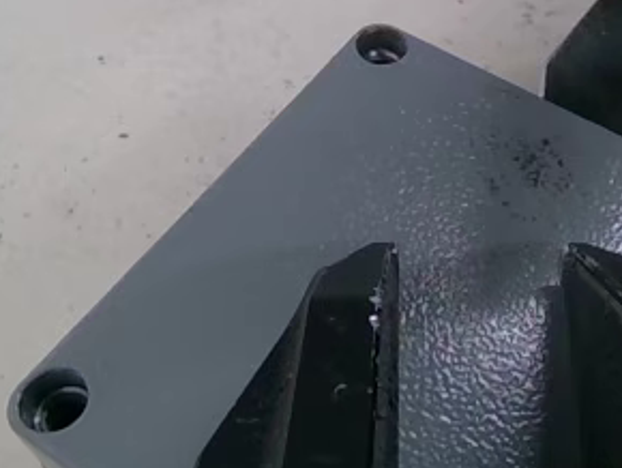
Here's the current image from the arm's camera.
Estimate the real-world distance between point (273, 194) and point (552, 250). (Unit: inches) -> 1.5 in
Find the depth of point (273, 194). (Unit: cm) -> 11.7 cm
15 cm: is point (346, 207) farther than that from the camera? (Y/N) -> N
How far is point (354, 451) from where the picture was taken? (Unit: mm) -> 65 mm
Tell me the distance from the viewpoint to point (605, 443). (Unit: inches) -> 3.2 in
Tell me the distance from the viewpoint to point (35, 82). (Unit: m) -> 0.207 m
